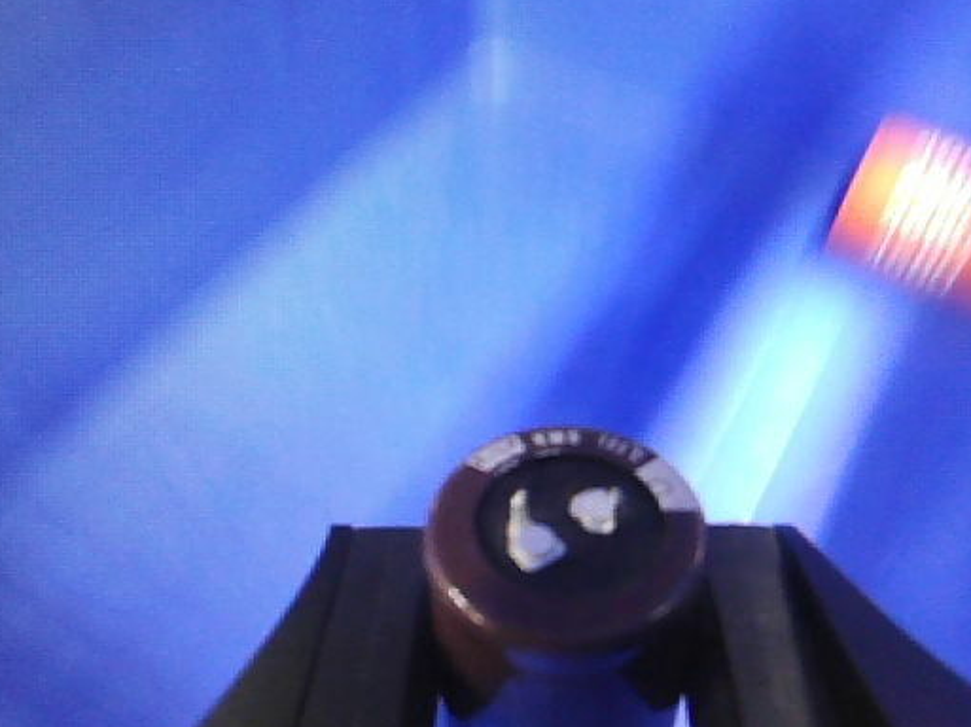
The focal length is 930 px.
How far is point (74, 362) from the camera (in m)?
0.313
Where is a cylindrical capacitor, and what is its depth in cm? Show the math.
Pixel: (564, 546)
Edge pixels: (434, 626), (680, 626)
Size in pixels = 680 - 434 = 246 px
Real size ≈ 2.4 cm
Depth = focal length × real size / size in pixels = 930 × 2.4 / 246 = 9.1 cm
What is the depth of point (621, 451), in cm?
10.4
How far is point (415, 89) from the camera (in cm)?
38.9
